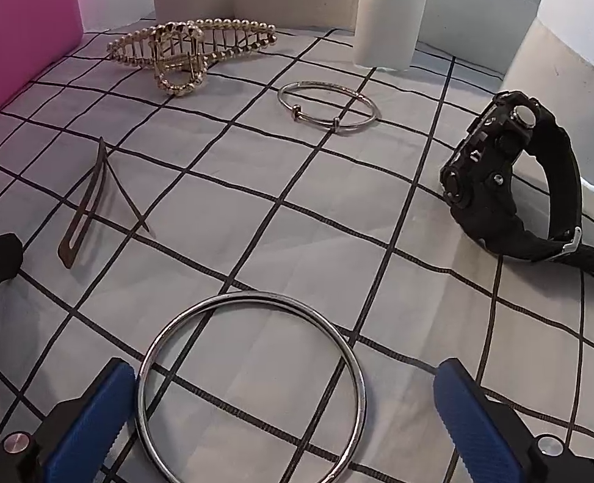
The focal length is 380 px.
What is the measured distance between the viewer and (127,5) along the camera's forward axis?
26.3 centimetres

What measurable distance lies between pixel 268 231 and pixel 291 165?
38mm

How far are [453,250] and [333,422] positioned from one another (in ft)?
0.271

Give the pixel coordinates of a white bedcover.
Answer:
(407, 280)

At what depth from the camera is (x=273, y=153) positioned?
170 mm

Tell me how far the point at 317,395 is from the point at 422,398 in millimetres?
34

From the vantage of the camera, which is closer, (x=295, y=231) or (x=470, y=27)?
(x=295, y=231)

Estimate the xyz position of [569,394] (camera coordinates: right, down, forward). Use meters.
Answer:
(0.106, 0.056, 0.107)

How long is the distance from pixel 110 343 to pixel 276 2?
25.2 centimetres

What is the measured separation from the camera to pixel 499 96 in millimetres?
127

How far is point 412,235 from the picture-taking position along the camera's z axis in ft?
0.477

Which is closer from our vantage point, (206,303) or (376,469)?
(376,469)

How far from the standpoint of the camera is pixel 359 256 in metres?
0.138

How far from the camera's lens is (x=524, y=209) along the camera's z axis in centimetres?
15.9

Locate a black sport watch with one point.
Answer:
(517, 179)

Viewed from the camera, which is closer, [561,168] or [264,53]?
[561,168]

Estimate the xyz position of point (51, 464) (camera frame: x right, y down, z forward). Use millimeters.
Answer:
(-49, 43, 53)

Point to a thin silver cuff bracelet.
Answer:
(328, 106)

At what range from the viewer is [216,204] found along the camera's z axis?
151 mm

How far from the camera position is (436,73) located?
0.227 m

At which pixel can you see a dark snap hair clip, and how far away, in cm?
(96, 204), 15.0 cm

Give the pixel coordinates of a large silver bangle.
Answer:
(251,405)
